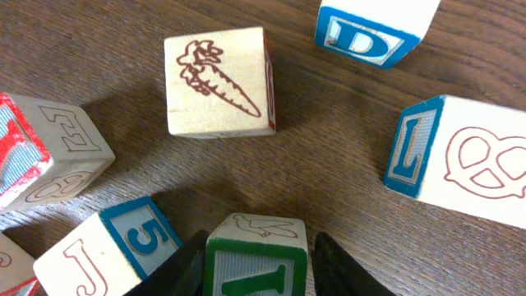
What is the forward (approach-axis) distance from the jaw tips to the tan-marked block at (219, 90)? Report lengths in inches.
0.3
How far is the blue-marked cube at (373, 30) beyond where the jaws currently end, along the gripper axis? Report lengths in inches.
0.7
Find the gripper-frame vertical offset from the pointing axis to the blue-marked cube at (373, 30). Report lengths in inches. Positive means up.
+2.8
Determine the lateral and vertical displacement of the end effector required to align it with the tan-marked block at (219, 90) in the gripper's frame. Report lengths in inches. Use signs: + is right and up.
(-0.5, +2.1)
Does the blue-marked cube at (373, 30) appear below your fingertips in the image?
no
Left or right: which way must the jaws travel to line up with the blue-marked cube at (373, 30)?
right
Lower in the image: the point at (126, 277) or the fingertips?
the point at (126, 277)
